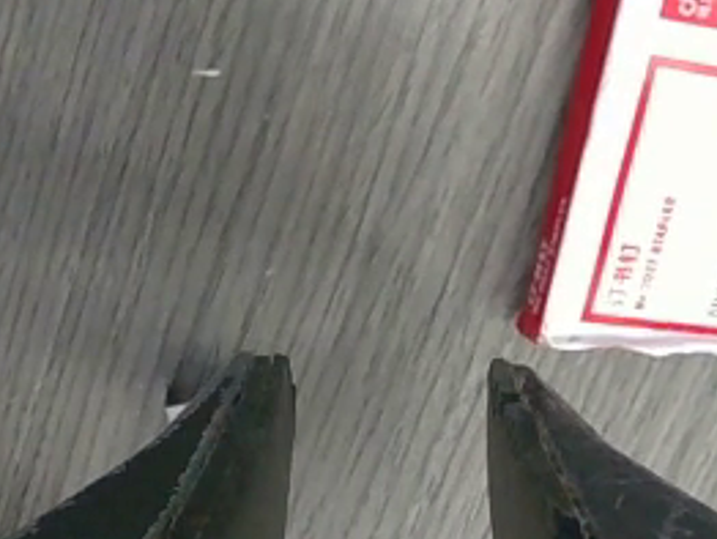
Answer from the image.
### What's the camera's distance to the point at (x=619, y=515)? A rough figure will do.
0.09 m, roughly.

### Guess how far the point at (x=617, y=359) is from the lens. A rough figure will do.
Estimated at 0.18 m.

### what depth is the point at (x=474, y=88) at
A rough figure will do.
Maybe 0.16 m.

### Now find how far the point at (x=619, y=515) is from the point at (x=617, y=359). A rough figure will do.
I'd say 0.10 m.

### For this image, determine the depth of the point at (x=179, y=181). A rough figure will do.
Looks like 0.16 m.

